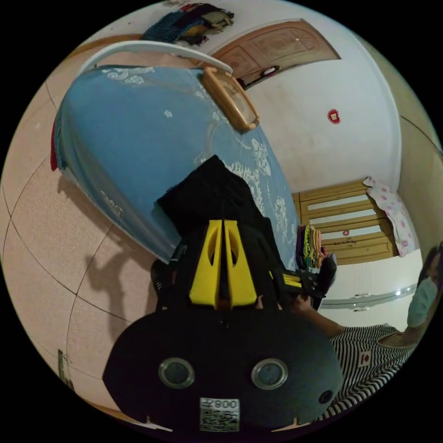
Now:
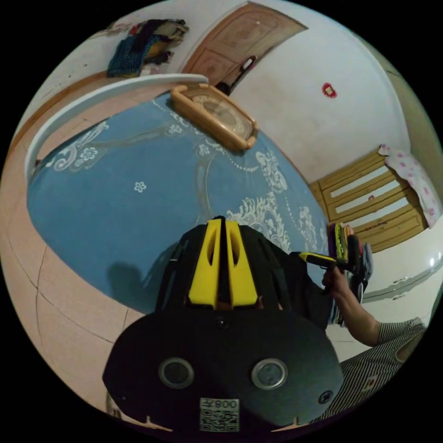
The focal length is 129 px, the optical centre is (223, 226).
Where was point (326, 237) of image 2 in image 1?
[296, 235]
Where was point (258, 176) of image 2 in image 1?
[249, 154]
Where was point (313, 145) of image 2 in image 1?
[303, 159]
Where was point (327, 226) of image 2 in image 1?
[299, 226]
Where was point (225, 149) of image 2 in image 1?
[230, 124]
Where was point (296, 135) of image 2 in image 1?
[290, 146]
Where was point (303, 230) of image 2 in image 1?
[277, 213]
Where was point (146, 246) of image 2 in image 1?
[160, 148]
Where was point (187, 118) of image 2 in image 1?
[208, 91]
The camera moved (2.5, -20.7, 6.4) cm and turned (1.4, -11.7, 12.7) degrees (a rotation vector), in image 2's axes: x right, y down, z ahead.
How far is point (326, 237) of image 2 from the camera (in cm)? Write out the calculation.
Same point in image 1: (296, 235)
Lens distortion: too large to triangulate
Estimated depth: about 116.1 cm
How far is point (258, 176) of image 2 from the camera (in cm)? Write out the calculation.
Same point in image 1: (249, 154)
Lens distortion: too large to triangulate
Estimated depth: about 60.9 cm
